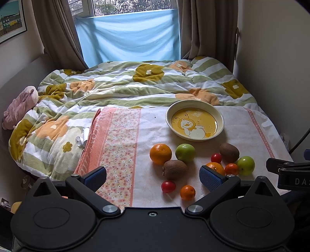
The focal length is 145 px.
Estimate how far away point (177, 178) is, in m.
0.34
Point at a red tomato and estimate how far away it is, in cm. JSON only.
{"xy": [168, 186], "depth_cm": 32.9}
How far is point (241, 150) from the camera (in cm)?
40.0
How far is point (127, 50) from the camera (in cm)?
145.2
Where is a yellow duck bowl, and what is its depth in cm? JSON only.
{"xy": [194, 120], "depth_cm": 49.7}
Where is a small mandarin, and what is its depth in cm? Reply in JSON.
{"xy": [187, 192], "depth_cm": 30.6}
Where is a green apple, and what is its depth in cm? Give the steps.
Location: (185, 153)
Edges: (176, 148), (194, 157)
Size in the image = sqrt((194 - 176)^2 + (157 - 148)^2) = 20 px
Actual size: about 5.4 cm
Depth = focal length * actual size / size in the image = 145 * 5.4 / 20 = 39.1 cm
